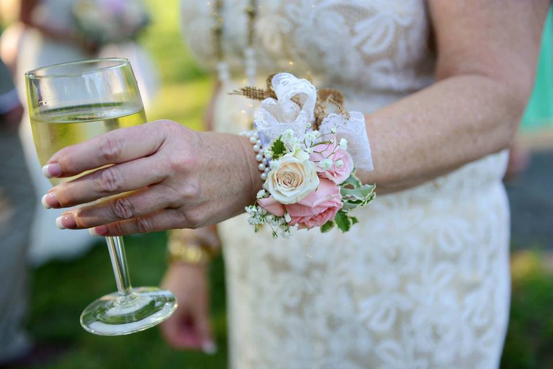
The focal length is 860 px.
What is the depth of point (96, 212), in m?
0.540
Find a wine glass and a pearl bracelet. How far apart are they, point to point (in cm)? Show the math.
Wine glass: at (83, 120), depth ≈ 56.1 cm
Pearl bracelet: at (258, 152), depth ≈ 57.9 cm
Difference in the image plane ≈ 11.5 cm
Depth difference = 57.9 - 56.1 = 1.8 cm
Distance = sqrt(difference in the image plane^2 + depth difference^2) = sqrt(11.5^2 + 1.8^2) = 11.6 cm
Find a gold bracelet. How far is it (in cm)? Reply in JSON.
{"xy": [188, 253], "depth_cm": 97.5}
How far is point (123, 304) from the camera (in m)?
0.627
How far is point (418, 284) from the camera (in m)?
0.788
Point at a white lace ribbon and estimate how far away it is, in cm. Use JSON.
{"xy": [304, 117], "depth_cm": 57.8}
